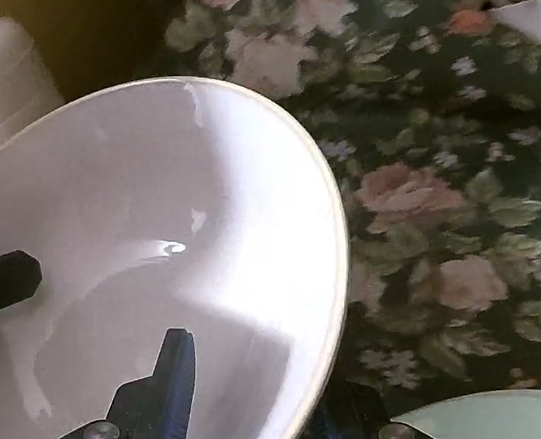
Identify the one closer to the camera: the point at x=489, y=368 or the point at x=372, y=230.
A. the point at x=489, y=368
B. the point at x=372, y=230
A
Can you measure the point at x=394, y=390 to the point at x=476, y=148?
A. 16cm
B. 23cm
A
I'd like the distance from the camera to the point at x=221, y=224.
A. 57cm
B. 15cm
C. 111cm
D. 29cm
B
